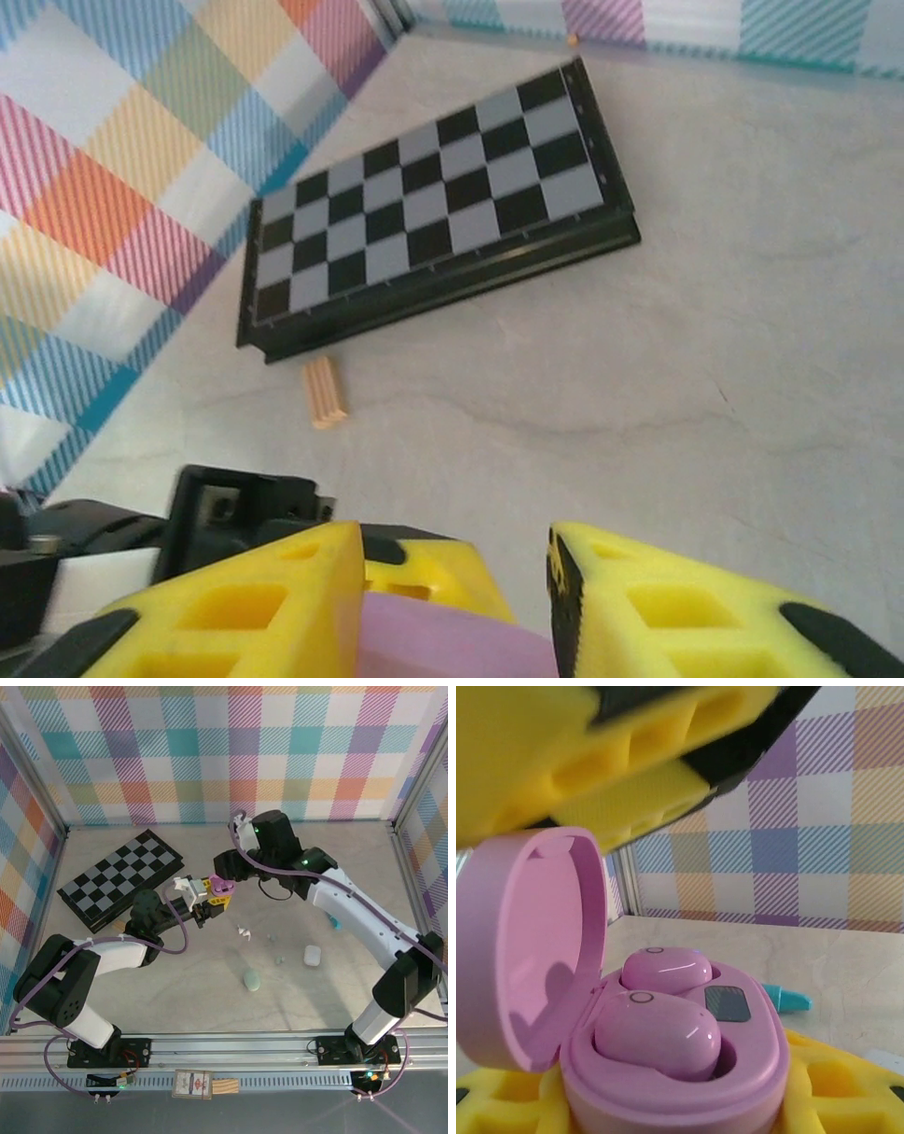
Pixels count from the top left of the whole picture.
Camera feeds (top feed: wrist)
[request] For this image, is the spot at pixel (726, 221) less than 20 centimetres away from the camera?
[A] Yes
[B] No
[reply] [B]
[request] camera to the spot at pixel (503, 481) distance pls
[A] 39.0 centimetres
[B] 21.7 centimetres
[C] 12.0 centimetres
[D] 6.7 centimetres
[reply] [A]
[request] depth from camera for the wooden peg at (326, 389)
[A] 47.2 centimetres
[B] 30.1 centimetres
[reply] [A]
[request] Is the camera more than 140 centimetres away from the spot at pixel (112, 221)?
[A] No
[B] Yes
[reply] [A]
